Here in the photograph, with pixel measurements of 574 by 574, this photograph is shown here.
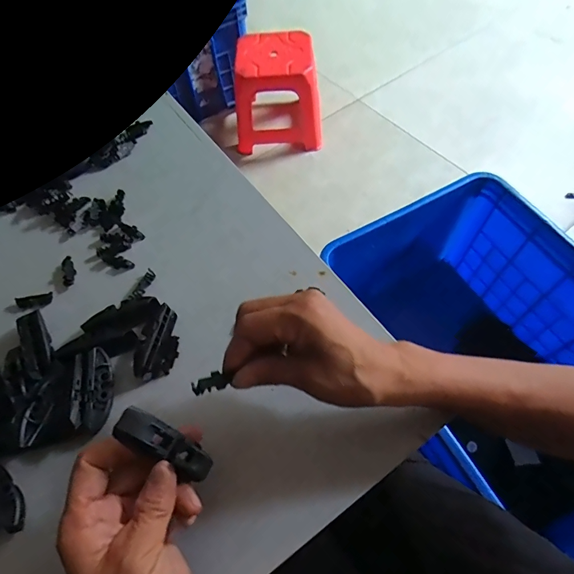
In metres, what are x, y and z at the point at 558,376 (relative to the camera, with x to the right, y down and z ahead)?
(0.200, 0.066, 0.288)

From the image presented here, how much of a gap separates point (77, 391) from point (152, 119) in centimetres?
37.3

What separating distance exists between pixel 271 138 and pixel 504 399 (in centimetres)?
119.9

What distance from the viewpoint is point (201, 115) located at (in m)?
1.440

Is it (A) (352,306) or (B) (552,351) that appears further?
(B) (552,351)

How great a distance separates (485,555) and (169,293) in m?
0.373

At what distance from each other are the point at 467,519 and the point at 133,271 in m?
0.398

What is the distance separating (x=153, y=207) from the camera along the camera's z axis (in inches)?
17.80

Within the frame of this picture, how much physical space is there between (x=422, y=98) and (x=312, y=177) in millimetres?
771

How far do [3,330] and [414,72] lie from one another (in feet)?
5.657

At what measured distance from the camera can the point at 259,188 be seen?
118.2 cm

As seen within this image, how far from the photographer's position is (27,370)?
1.122 feet

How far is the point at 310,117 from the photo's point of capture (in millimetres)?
1234

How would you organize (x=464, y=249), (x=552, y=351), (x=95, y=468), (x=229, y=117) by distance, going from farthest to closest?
(x=229, y=117) > (x=464, y=249) > (x=552, y=351) > (x=95, y=468)

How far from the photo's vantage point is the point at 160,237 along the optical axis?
1.408ft

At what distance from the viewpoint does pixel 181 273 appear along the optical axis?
40.3 centimetres

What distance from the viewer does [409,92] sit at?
165.6cm

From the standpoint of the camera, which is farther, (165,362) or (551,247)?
(551,247)

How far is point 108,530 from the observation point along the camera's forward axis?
226mm

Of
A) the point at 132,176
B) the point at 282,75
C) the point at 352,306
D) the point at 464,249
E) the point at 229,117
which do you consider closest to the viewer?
the point at 352,306

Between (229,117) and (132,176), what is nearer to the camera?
(132,176)

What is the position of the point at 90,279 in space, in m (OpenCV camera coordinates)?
(-0.205, -0.008, 0.408)

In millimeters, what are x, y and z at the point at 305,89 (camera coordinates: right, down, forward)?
(55, -582, 1156)
